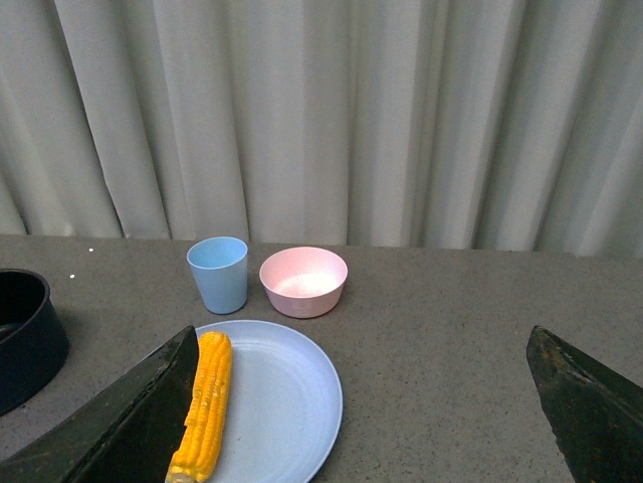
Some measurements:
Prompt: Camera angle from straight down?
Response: 60 deg

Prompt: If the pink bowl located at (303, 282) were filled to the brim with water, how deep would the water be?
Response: 42 millimetres

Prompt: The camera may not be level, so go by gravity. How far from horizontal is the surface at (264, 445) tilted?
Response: 0 deg

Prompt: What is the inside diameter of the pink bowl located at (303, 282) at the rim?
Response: 111 millimetres

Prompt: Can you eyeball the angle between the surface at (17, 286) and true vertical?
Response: 3 deg

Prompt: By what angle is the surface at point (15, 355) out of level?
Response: 82 deg

